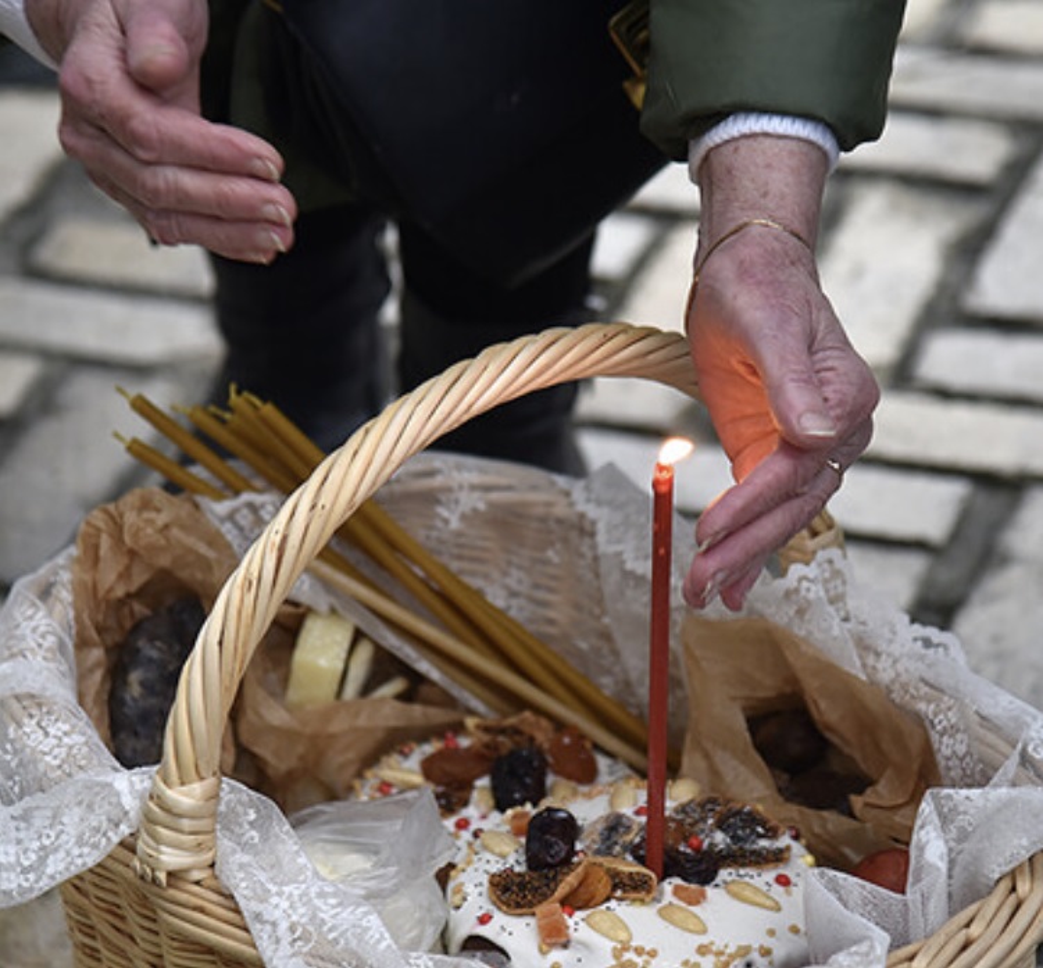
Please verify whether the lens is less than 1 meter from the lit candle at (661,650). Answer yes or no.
No.
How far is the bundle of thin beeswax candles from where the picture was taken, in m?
1.47
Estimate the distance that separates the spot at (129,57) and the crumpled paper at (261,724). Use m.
0.31
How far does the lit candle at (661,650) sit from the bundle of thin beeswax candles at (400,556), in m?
0.23
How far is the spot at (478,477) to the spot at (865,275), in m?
0.60
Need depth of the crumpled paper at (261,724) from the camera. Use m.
1.40
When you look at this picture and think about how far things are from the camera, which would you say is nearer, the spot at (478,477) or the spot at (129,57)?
spot at (129,57)
